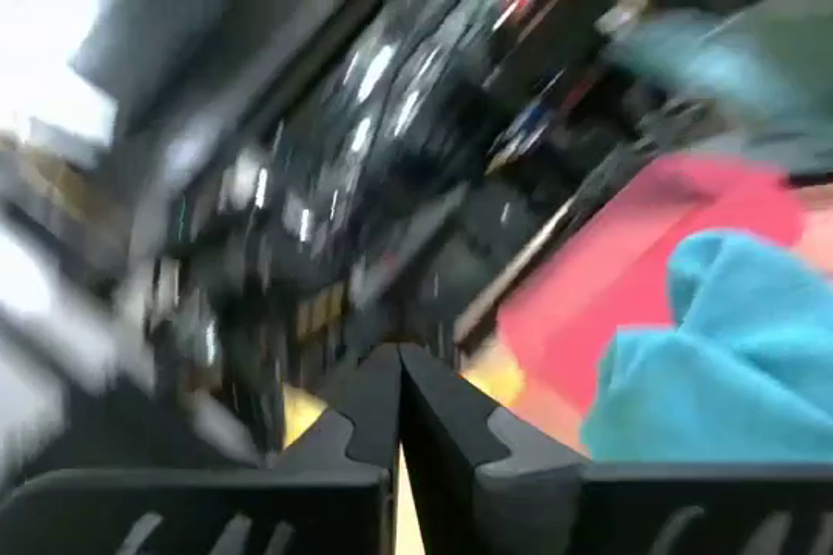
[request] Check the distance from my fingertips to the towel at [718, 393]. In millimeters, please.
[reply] Around 280 mm to the towel at [718, 393].
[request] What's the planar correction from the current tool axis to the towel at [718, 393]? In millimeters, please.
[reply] It's 204 mm right and 111 mm down.
